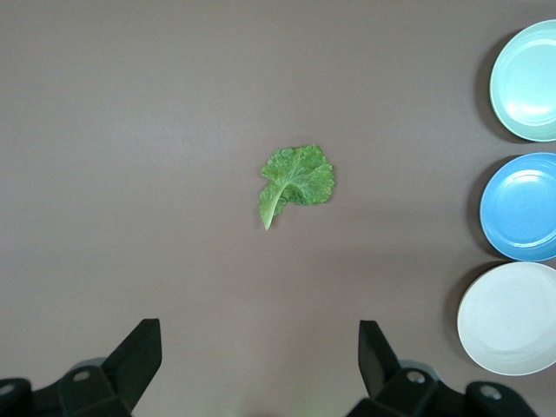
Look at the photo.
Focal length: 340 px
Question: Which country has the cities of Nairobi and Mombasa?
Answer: Kenya

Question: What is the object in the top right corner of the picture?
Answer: It is a pale mint-green plate.

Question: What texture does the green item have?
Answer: Crinkled and veined

Question: What distance separates the spot at column 257, row 306 from the camera? Report lengths in centimetres. Roughly is fine. Write numbers in words.
Answer: sixty-six centimetres

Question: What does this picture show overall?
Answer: A green lettuce leaf lies on a grey-brown surface beside a column of three plates, with black gripper parts at the bottom edge.

